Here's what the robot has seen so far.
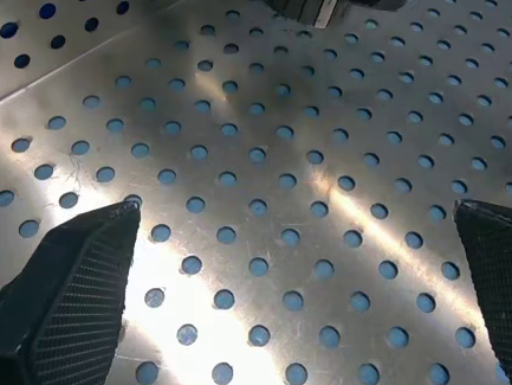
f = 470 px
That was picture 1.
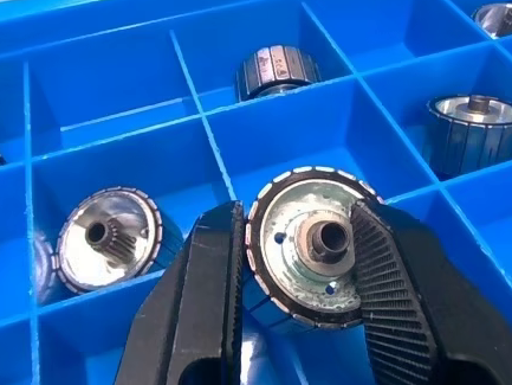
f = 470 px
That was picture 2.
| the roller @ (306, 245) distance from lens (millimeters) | 104 |
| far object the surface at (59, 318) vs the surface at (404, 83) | surface at (404, 83) |
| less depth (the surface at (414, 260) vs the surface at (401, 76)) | surface at (414, 260) |
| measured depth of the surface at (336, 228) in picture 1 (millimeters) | 175 |
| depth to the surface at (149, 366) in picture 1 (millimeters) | 146 |
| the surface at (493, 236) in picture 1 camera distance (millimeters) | 89 |
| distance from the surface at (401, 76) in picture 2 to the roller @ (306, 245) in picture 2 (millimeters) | 89 |
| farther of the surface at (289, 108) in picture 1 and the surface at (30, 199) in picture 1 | surface at (289, 108) in picture 1 |
